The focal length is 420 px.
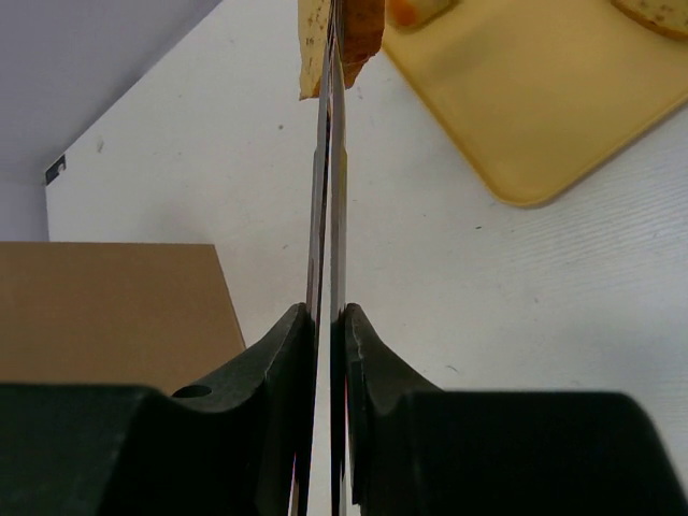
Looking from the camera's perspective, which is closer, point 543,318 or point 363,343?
point 363,343

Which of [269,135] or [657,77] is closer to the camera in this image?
[657,77]

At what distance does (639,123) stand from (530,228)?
3.86 inches

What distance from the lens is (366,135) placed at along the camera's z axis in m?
0.421

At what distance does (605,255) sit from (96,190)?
2.688ft

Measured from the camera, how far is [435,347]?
1.222ft

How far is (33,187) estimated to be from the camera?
0.967 m

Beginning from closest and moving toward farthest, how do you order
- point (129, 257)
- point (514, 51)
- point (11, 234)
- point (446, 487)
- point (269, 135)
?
point (446, 487), point (514, 51), point (129, 257), point (269, 135), point (11, 234)

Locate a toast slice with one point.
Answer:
(363,30)

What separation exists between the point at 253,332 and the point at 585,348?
0.357 metres

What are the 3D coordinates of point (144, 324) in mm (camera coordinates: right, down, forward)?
(-208, 62, 437)

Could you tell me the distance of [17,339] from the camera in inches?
13.89

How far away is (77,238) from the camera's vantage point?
2.705 feet

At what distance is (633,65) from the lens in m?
0.287

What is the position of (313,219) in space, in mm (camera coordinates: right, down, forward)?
(-33, -48, 451)

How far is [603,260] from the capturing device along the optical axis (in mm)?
296

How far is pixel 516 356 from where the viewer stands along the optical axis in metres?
0.331

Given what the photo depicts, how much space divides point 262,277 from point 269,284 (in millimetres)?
13
